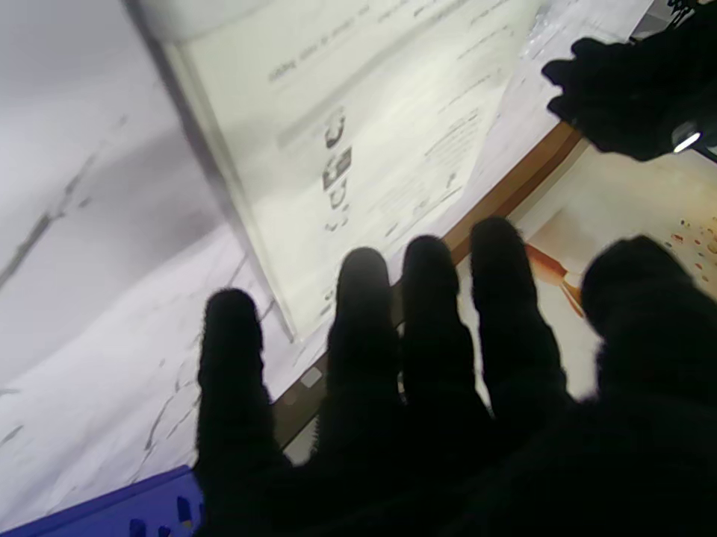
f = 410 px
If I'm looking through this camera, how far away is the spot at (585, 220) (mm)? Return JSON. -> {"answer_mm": 693}
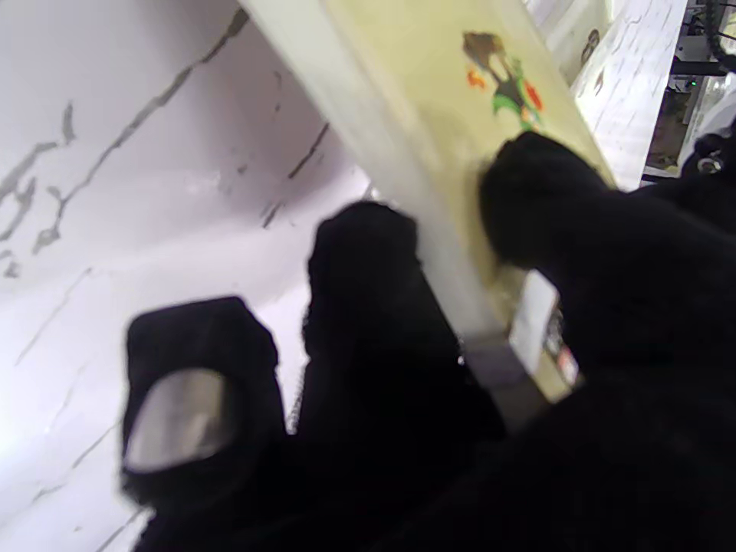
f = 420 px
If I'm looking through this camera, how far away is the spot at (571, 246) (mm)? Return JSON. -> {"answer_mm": 79}
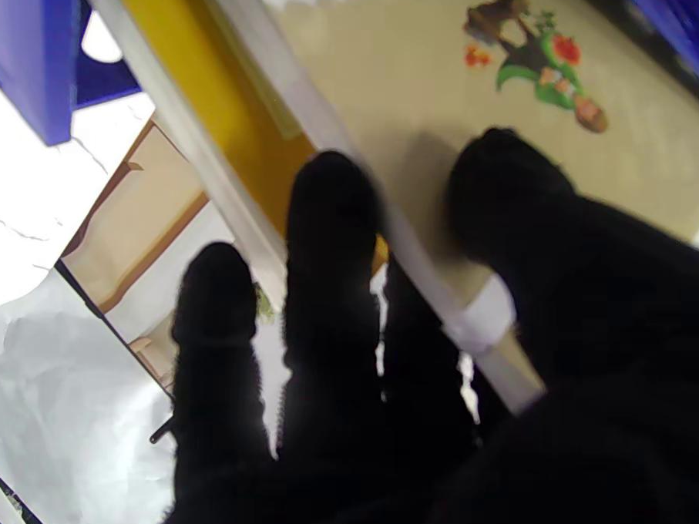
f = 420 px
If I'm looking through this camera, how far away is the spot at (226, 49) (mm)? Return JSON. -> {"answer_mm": 107}
